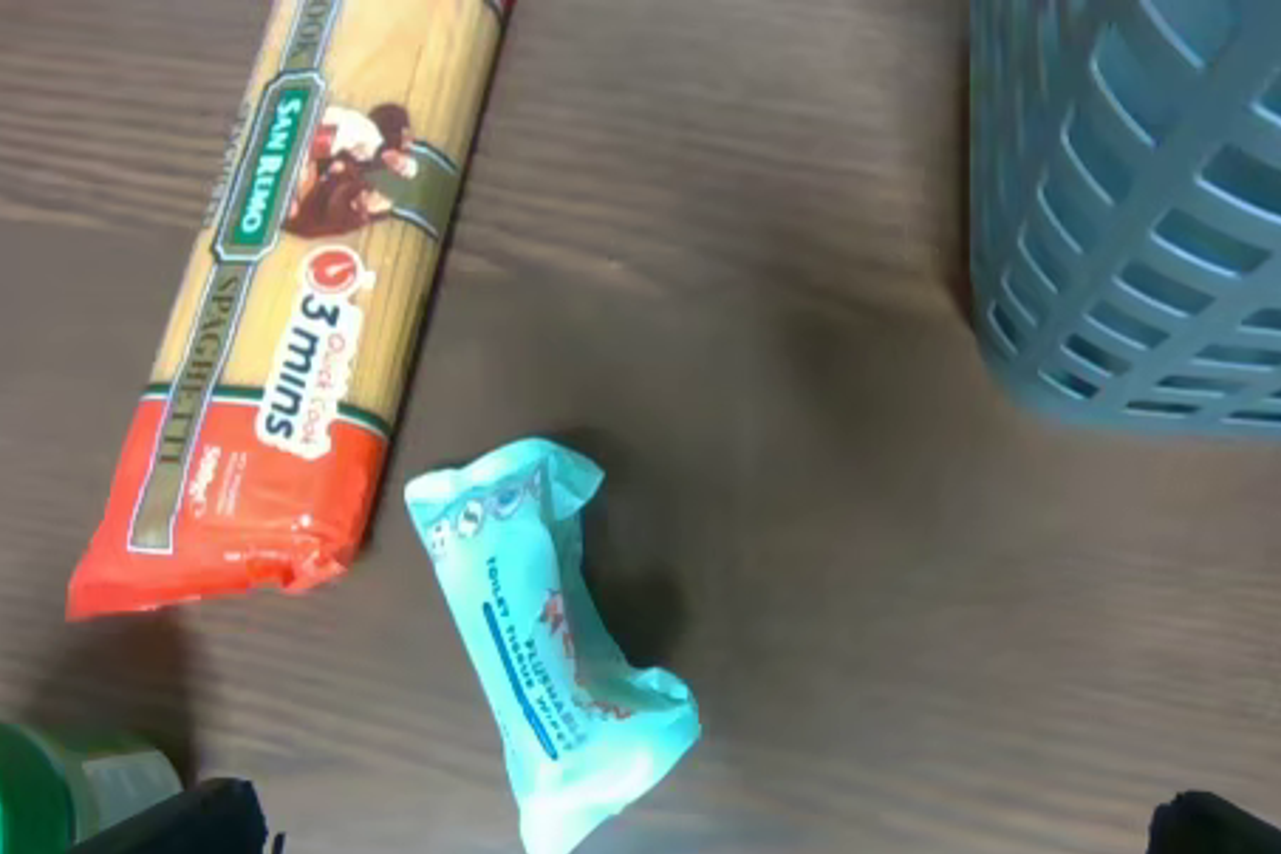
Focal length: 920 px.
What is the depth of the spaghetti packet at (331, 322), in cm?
32.2
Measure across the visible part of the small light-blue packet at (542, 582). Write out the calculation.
True size ~ 11.6 cm
Opposite edges: (496, 448), (621, 808)
Size in pixels = sqrt((621 - 496)**2 + (808 - 448)**2) = 381 px
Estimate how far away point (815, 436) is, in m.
0.33
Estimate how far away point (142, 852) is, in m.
0.08
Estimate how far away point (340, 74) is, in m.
0.34
